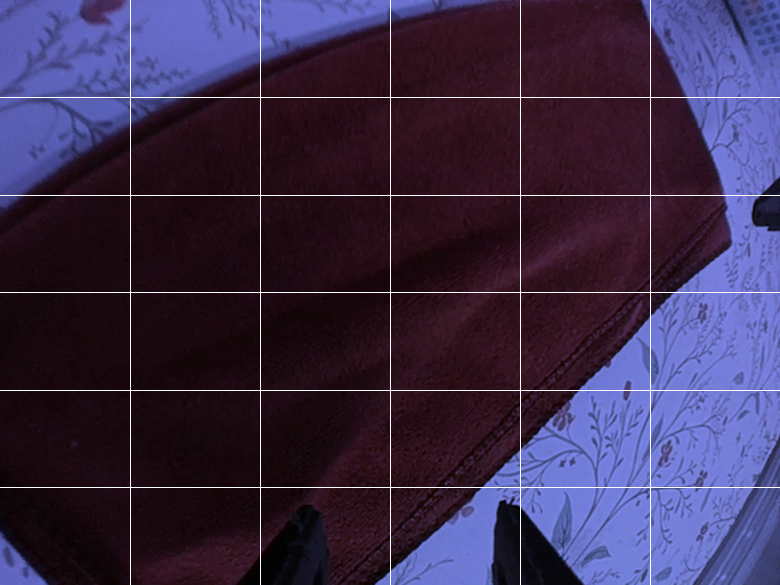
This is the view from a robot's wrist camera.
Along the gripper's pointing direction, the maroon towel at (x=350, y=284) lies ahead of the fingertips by 1.9 inches.
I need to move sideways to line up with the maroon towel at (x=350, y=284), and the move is 0.7 inches left.
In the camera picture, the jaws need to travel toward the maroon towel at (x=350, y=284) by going up.
